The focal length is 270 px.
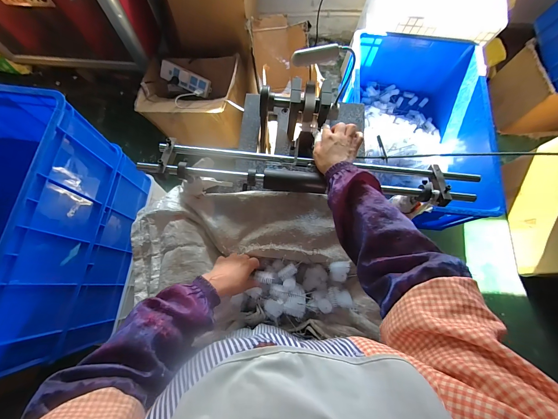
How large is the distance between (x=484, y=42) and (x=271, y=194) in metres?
0.903

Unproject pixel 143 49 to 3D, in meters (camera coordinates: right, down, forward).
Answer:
(-0.612, -0.725, 1.174)

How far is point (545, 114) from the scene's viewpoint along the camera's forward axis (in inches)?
46.63

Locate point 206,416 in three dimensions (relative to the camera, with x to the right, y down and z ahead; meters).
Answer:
(-0.055, 0.155, 0.203)

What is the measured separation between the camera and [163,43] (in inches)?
54.16

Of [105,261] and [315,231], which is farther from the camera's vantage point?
[105,261]

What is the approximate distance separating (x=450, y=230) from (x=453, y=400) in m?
1.216

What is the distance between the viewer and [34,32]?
4.132 ft

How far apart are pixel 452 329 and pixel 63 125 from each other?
0.805 m

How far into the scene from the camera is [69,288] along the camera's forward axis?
0.679m

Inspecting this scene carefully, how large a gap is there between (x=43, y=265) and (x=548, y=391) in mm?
832

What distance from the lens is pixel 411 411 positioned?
0.194 meters

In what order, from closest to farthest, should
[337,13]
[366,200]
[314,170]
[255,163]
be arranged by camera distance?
[366,200] < [314,170] < [255,163] < [337,13]

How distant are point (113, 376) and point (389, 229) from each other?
15.80 inches

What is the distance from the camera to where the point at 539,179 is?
1.094m

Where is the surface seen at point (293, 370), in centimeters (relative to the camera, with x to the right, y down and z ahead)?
(1.3, 14.2, 23.9)

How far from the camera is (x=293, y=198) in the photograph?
608mm

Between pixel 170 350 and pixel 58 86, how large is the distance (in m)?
1.833

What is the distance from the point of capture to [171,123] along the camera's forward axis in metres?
1.160

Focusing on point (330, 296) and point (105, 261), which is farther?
point (105, 261)

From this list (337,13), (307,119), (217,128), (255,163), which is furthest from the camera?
(337,13)

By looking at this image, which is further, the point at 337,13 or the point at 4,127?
the point at 337,13

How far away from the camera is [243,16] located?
104.1cm
